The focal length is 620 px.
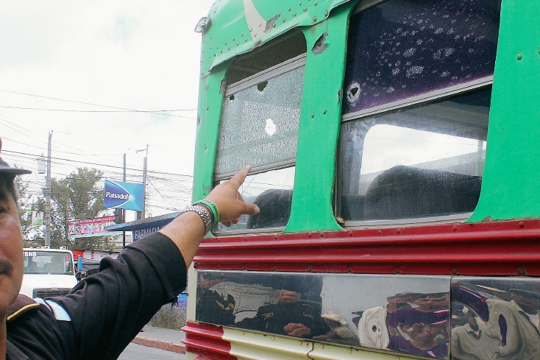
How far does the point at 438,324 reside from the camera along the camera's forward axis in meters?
1.81

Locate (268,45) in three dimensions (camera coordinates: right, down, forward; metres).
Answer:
(-0.01, -0.63, 2.91)

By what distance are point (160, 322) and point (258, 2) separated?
1375 cm

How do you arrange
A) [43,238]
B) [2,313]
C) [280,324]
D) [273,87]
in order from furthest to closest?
1. [43,238]
2. [273,87]
3. [280,324]
4. [2,313]

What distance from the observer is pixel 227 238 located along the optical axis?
2933 mm

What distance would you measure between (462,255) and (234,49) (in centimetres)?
176

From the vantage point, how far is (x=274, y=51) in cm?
296

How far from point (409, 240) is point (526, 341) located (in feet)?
1.59

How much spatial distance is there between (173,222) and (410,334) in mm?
819

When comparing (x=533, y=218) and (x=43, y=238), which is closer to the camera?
(x=533, y=218)

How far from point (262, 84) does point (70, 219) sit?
135ft

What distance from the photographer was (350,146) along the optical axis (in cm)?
239

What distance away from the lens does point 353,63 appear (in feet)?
7.95

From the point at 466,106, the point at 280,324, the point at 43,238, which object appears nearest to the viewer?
the point at 466,106

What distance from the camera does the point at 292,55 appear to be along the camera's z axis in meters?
2.88

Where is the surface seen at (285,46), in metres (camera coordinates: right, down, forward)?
(0.07, -0.61, 2.87)

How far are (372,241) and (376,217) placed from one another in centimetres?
19

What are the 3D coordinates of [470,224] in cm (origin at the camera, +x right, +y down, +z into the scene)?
(58, 13, 179)

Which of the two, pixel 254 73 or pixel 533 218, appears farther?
pixel 254 73

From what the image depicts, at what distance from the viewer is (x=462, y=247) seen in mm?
1788

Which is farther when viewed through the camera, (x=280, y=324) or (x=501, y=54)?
(x=280, y=324)

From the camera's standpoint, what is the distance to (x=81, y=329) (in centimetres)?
171

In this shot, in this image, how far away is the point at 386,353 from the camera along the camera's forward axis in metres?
2.00
